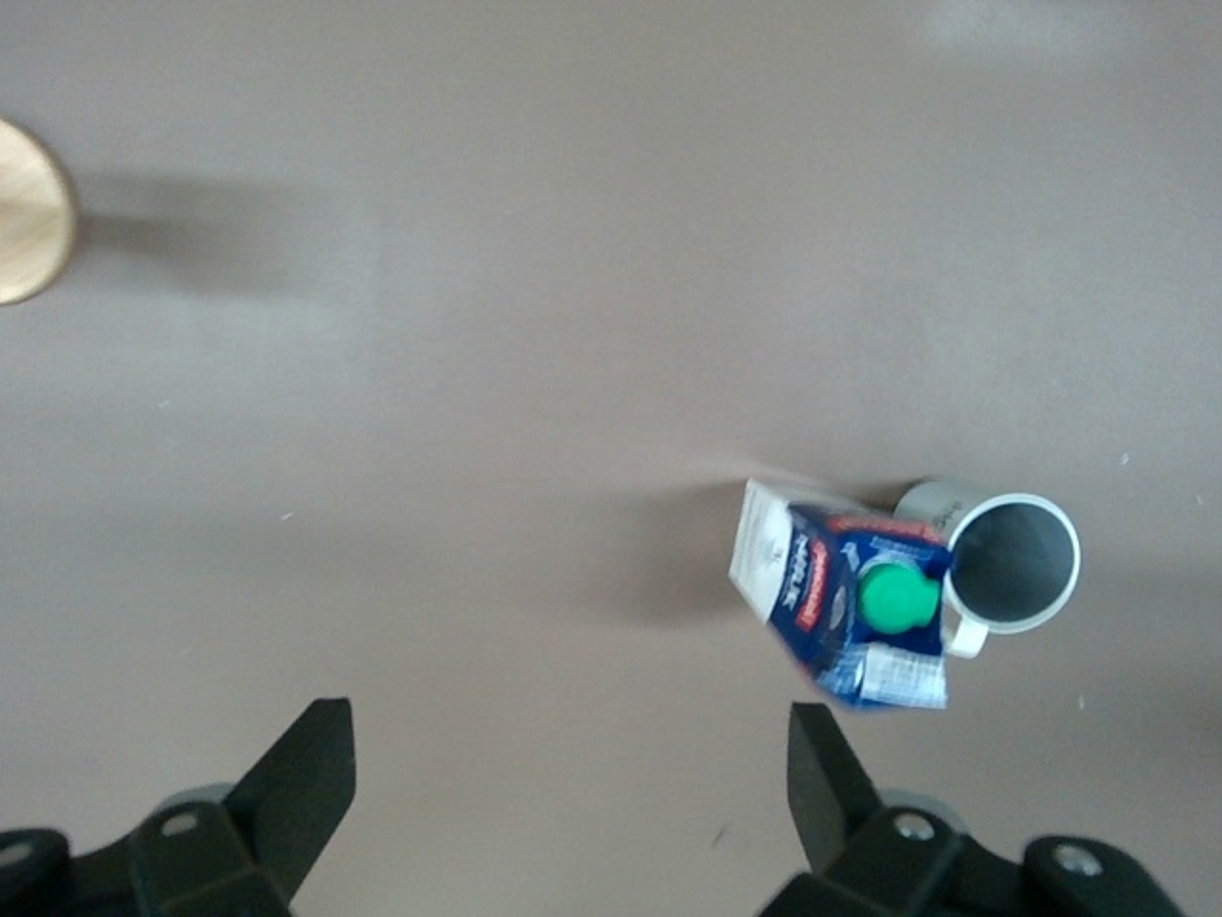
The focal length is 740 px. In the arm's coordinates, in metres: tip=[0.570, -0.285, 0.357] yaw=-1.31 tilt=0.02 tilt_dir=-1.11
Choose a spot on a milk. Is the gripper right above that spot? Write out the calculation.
Milk: pixel (831, 593)
Where the gripper would land: (594, 510)
Offset right in the picture: about 0.118 m
Offset up in the picture: about -0.018 m
Picture right, in the arm's axes = (cos(yaw), sin(yaw)) = (cos(-1.31), sin(-1.31)) = (0.258, -0.966)
Picture up, in the arm's axes = (-sin(yaw), cos(yaw)) = (0.966, 0.258)
Move = offset right * picture right + offset up * picture up = 0.118 * (0.258, -0.966) + (-0.018) * (0.966, 0.258) = (0.013, -0.119) m
New position = tip + move = (0.570, -0.285) + (0.013, -0.119) = (0.583, -0.404) m
Length of the move = sqrt(0.013^2 + (-0.119)^2) = 0.120 m
Lined up (within 0.02 m)? 0.120 >= 0.02, so no
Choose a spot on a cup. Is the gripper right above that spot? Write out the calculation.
Cup: pixel (1011, 564)
Where the gripper would land: (594, 510)
Offset right in the picture: about 0.282 m
Offset up in the picture: about -0.037 m
Picture right, in the arm's axes = (cos(yaw), sin(yaw)) = (cos(-1.31), sin(-1.31)) = (0.258, -0.966)
Picture up, in the arm's axes = (-sin(yaw), cos(yaw)) = (0.966, 0.258)
Move = offset right * picture right + offset up * picture up = 0.282 * (0.258, -0.966) + (-0.037) * (0.966, 0.258) = (0.037, -0.282) m
New position = tip + move = (0.570, -0.285) + (0.037, -0.282) = (0.607, -0.567) m
Length of the move = sqrt(0.037^2 + (-0.282)^2) = 0.284 m
Lined up (within 0.02 m)? 0.284 >= 0.02, so no
